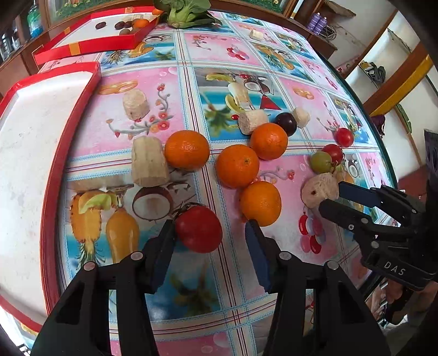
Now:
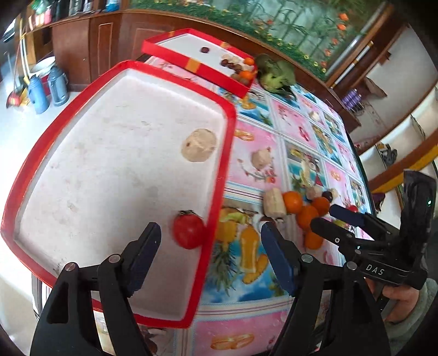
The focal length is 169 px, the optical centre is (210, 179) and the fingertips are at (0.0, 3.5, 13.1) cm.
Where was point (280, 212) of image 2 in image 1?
[145, 178]
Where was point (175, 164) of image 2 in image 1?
[36, 162]
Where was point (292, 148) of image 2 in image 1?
[209, 72]
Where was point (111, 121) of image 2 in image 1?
[3, 149]
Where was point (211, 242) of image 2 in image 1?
[54, 247]
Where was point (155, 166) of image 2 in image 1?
[23, 173]
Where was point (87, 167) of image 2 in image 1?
out of view
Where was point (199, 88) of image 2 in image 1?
[68, 68]
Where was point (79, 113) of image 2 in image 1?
out of view
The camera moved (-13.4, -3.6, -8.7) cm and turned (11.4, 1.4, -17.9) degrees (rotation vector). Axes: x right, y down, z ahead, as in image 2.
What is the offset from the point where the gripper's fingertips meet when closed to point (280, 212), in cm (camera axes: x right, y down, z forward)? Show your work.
Same point in image 1: (145, 178)
Lens distortion: small
With the camera's turn undone = (145, 178) rotated by (-11.4, -1.4, 17.9) degrees = (138, 190)
Disparity in x = 138 − 280 = -142 px
Pixels from centre = 138 − 210 = -72 px
Depth = (focal length × move right − pixels from centre × move ahead) ÷ disparity = (169 × (-13.4) − (-72) × (-8.7)) ÷ (-142) = (-2264.6 − 626.4) ÷ (-142) = -2891 ÷ (-142) = 20.4 cm
Right of the camera ≈ 9.1 cm
Down from the camera ≈ 4.3 cm
Offset = (right, down, depth) − fingertips = (9.1, 4.3, 20.4) − (0.0, 3.5, 13.1) = (9.1, 0.8, 7.3) cm
If I closed now, would that point be between the fingertips? no
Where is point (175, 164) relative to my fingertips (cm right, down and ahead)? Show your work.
Same point in image 1: (36, 162)
Lens distortion: too large to triangulate
Depth by eye ≈ 19.3 cm
Right of the camera = (x − centre x) × depth ÷ focal length = (175 − 210) × 19.3 ÷ 169 = -4.0 cm
Down from the camera = (y − centre y) × depth ÷ focal length = (164 − 179) × 19.3 ÷ 169 = -1.7 cm
Offset = (right, down, depth) − fingertips = (-4.0, -1.7, 19.3) − (0.0, 3.5, 13.1) = (-4.0, -5.2, 6.2) cm
If I closed now, would that point be between the fingertips? no
